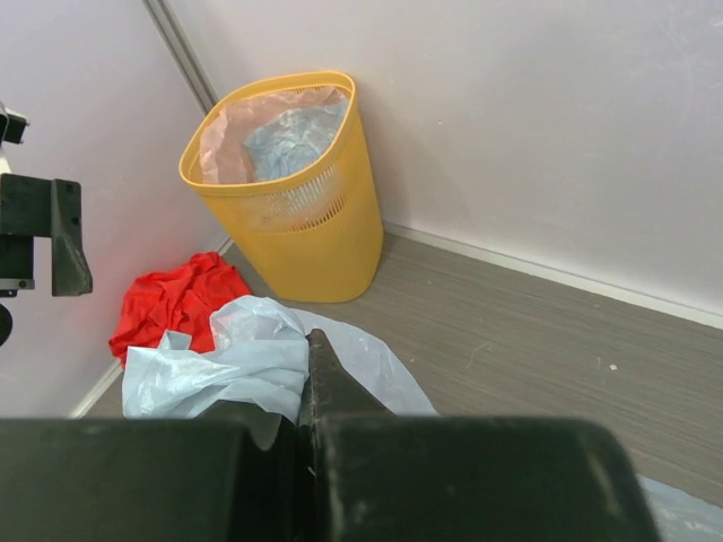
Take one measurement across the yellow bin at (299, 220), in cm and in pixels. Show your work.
Physical size ≈ 36.7 cm
Edges: (258, 82), (300, 300)
Apparent size = √((300 - 258)² + (300 - 82)²) = 222 px
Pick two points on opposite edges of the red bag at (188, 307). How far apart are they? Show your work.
Physical size ≈ 25.5 cm
Edges: (111, 339), (245, 285)
Apparent size = √((245 - 111)² + (339 - 285)²) = 144 px
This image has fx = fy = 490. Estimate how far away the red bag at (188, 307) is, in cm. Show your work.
Distance from the camera = focal length × physical size / apparent size = 490 × 25.5 / 144 = 86.8 cm
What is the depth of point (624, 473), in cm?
3.2
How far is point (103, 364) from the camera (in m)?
0.97
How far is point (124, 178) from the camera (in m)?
0.89
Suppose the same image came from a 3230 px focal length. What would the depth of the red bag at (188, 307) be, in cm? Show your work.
Distance from the camera = focal length × physical size / apparent size = 3230 × 25.5 / 144 = 572.0 cm
